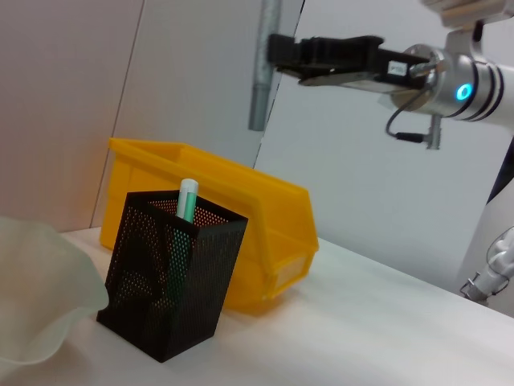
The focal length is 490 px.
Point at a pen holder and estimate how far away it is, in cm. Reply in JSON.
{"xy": [172, 265], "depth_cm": 35.7}
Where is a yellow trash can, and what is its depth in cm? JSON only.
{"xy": [279, 247], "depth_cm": 57.2}
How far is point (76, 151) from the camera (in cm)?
52.8
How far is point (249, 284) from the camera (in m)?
0.466
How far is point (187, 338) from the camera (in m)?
0.386
